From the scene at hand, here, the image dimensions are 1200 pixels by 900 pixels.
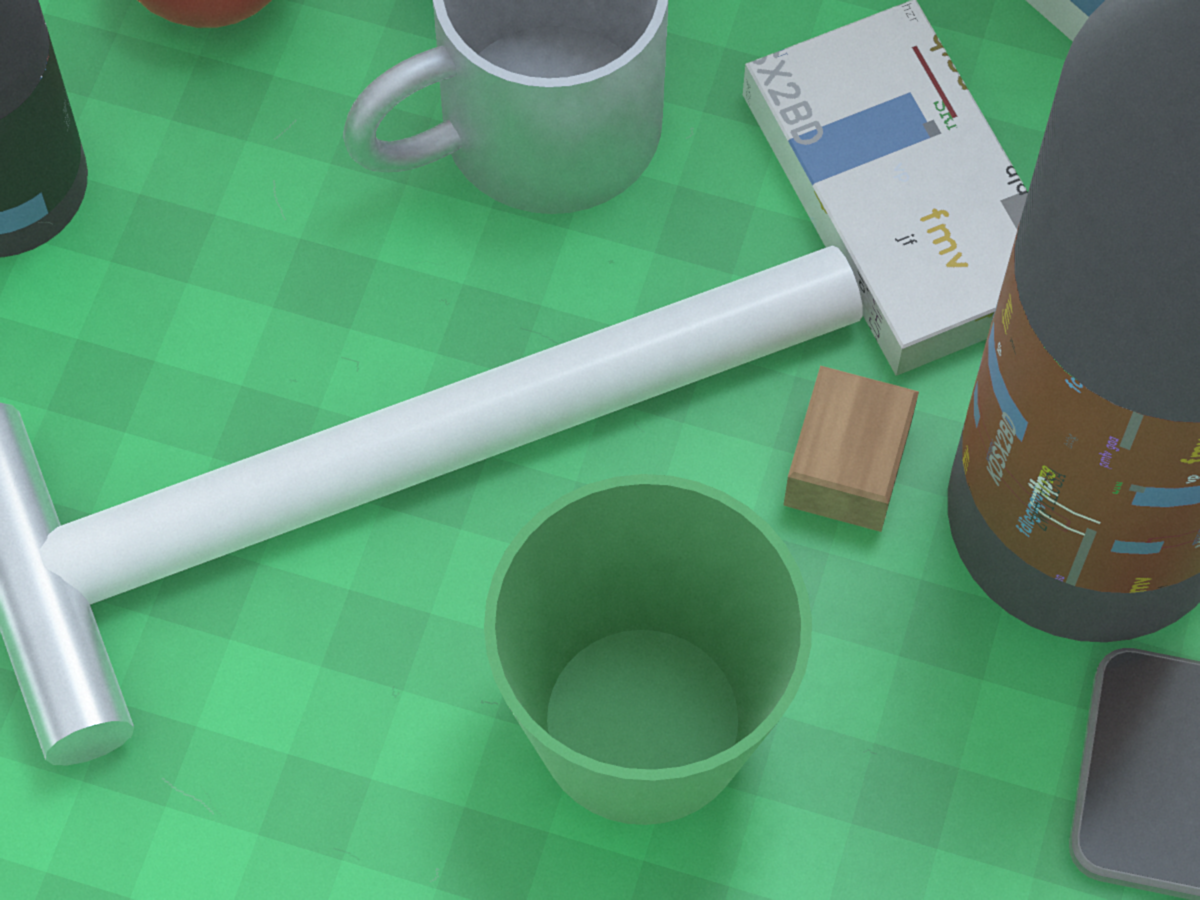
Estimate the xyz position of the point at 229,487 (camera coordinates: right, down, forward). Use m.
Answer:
(-0.110, 0.011, 0.882)

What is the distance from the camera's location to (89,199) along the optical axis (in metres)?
0.952

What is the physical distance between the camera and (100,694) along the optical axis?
0.856 meters

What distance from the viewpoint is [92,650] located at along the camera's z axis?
0.863 m

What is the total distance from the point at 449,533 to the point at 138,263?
5.41 inches

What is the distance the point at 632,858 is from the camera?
0.861 meters

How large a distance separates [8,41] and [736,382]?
24.5 cm

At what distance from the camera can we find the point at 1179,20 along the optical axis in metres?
0.661

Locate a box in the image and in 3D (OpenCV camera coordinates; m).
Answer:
(895,176), at (0.093, -0.086, 0.933)

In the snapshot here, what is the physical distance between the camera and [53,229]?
0.942 meters

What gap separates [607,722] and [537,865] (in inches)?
1.86

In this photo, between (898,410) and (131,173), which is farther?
(131,173)

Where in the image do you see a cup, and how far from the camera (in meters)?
(647, 641), 0.885 meters

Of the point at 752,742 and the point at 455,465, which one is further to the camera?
the point at 455,465

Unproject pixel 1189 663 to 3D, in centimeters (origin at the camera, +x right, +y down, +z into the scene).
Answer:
(17.5, 6.3, 87.8)

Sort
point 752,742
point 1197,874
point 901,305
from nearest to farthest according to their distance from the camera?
point 752,742 < point 1197,874 < point 901,305

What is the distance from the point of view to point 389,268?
94.2cm

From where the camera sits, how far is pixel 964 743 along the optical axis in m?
0.876

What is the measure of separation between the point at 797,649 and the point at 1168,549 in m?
0.110
